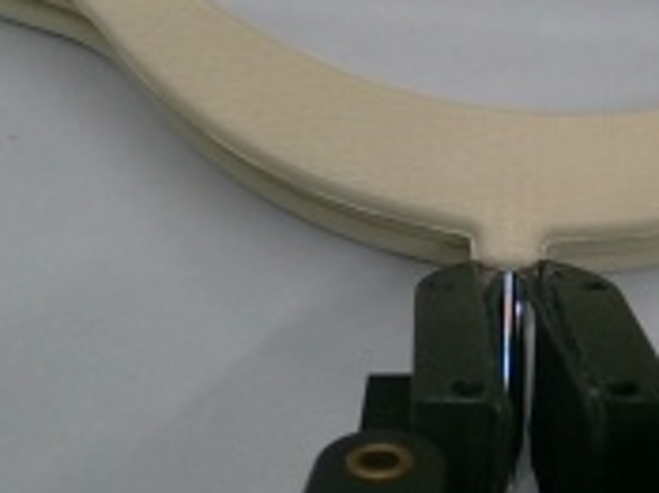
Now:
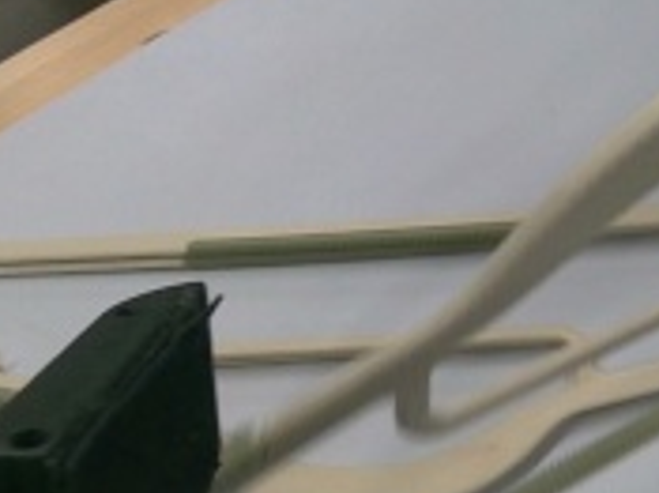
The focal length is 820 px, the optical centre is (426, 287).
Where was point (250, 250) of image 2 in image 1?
out of view
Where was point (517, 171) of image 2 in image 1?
out of view
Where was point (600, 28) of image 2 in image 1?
out of view
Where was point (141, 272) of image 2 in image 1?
out of view
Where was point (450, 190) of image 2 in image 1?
out of view
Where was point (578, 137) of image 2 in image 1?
out of view
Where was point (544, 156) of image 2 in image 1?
out of view
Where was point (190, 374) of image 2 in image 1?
on the gripper
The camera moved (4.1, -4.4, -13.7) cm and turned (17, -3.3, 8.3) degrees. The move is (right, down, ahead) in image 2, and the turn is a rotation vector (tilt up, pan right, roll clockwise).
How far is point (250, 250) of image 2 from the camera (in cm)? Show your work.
In image 1: out of view, so can't triangulate
Estimated depth ≈ 32.9 cm
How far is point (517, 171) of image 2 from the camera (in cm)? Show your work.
In image 1: out of view, so can't triangulate
Estimated depth ≈ 35.9 cm
